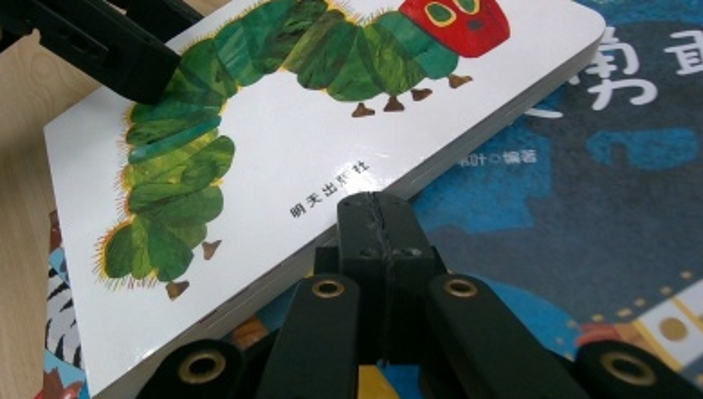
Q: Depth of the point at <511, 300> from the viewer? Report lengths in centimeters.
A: Maybe 9.7 centimeters.
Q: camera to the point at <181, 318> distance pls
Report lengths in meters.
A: The camera is 0.089 meters from the point at <181, 318>.
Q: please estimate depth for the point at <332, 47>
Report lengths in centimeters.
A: 13.1 centimeters.
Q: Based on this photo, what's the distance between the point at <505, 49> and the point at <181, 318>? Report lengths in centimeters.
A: The distance is about 10.8 centimeters.
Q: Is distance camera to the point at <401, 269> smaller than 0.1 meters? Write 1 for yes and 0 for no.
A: 1
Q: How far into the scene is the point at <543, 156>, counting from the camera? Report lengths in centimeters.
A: It's about 11.3 centimeters away.
